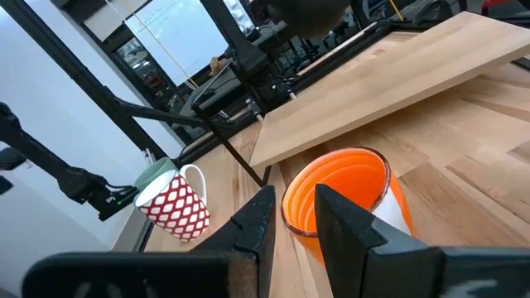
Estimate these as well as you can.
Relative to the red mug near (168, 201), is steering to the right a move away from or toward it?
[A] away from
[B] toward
A

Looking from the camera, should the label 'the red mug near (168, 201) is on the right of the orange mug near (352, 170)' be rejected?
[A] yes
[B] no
A

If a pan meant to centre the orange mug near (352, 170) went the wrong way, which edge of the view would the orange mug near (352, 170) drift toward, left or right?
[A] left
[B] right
B

